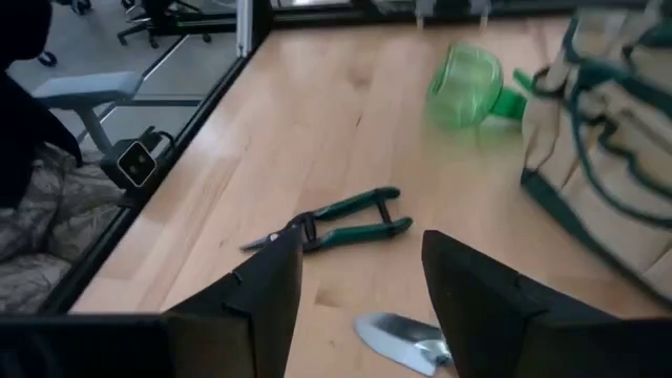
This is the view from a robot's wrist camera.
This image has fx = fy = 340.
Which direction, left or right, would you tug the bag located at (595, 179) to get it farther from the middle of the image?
right
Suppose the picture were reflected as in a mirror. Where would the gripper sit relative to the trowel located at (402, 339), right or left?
right
